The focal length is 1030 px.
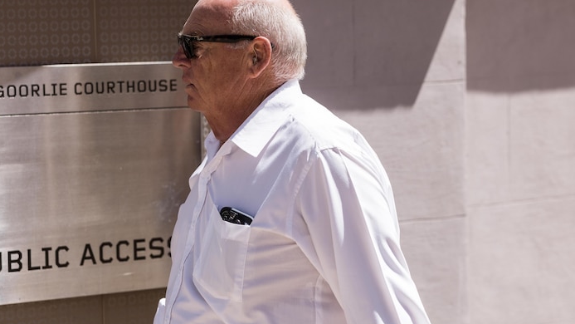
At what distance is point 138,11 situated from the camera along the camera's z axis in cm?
408

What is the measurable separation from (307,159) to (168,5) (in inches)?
78.9

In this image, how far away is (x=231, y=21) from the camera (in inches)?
98.4

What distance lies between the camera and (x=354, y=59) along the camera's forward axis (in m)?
4.59

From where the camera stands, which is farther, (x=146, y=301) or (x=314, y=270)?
(x=146, y=301)

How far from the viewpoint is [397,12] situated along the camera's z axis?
4.67 m

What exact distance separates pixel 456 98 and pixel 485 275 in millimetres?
1253

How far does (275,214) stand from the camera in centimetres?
232

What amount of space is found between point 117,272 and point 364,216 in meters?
2.08

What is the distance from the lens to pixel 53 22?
3935 mm

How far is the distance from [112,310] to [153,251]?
0.29m

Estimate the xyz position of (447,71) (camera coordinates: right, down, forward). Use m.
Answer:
(0.75, -0.42, 4.82)

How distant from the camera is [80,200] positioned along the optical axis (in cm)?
400

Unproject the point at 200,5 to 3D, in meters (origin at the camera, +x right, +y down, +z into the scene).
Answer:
(-0.22, -0.39, 2.57)

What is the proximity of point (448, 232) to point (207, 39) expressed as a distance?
2598 mm

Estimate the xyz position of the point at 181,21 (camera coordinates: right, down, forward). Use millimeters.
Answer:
(-432, -572, 4176)

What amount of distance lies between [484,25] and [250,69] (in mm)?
3256

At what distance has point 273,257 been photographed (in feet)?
7.62

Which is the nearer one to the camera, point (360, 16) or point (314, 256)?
point (314, 256)

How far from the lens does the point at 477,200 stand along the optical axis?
558cm

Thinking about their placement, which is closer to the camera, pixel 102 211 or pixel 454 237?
pixel 102 211

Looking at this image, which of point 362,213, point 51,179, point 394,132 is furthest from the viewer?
point 394,132

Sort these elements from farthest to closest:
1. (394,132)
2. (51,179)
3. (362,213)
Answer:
(394,132)
(51,179)
(362,213)
